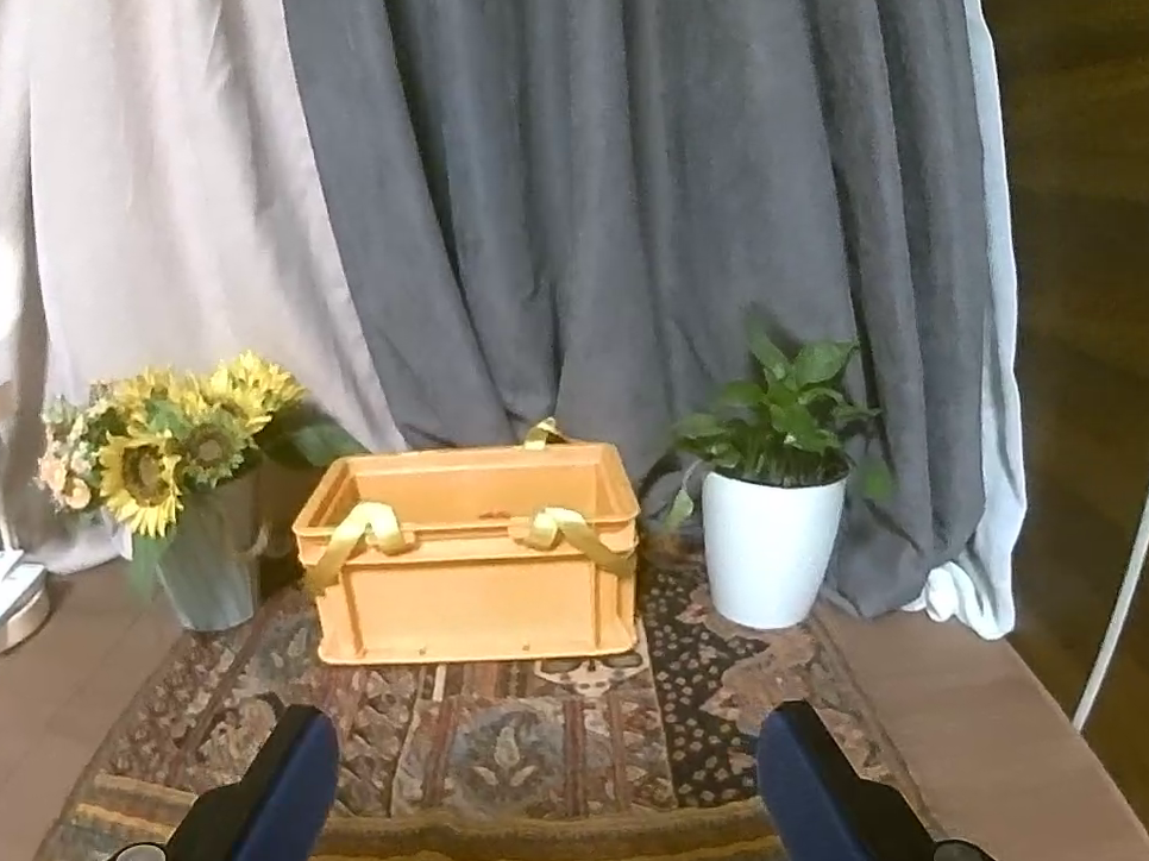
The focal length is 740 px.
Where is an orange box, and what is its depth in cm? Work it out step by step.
Location: (473, 551)
Opposite edges: (304, 563), (636, 546)
Size in pixels = √((636 − 304)² + (563 − 546)²) = 332 px
Actual size ≈ 28.1 cm
Depth = focal length × actual size / size in pixels = 740 × 28.1 / 332 = 62.6 cm
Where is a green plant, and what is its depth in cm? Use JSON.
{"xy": [777, 427], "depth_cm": 60.3}
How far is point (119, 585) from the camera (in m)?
0.814
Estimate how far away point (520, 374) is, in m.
0.769
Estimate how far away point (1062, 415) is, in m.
0.533
